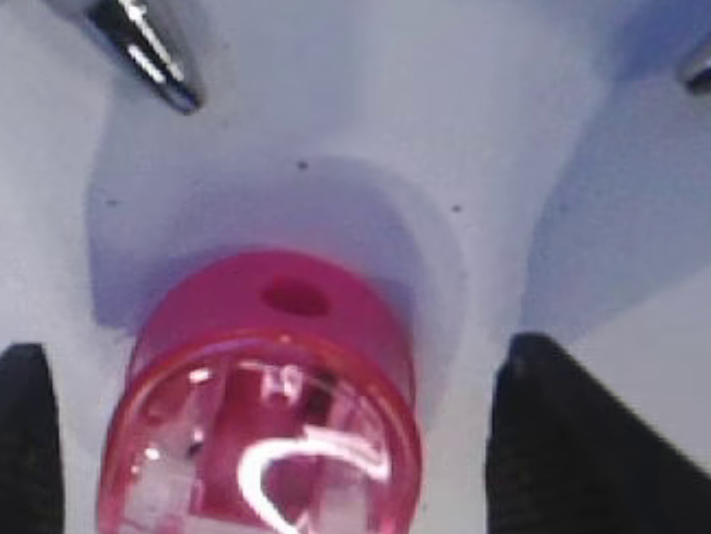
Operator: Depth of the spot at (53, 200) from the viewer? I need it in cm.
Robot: 12.6 centimeters, roughly.
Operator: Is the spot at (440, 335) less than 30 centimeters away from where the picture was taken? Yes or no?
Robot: yes
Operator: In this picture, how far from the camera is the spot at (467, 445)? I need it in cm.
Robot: Approximately 14.4 centimeters.
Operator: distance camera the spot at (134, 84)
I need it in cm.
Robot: Maybe 11.9 centimeters.
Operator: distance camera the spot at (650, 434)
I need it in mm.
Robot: Depth: 99 millimeters.
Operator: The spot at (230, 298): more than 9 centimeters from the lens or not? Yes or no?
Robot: yes
